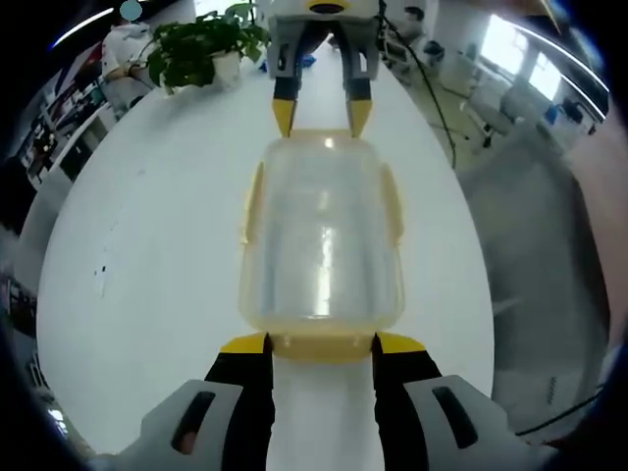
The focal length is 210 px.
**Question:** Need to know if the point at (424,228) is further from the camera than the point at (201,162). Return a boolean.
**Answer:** false

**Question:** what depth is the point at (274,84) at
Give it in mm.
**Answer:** 445 mm

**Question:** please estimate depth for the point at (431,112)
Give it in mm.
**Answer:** 1780 mm

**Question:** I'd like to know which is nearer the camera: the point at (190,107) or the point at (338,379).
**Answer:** the point at (338,379)

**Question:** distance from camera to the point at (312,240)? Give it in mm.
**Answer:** 202 mm

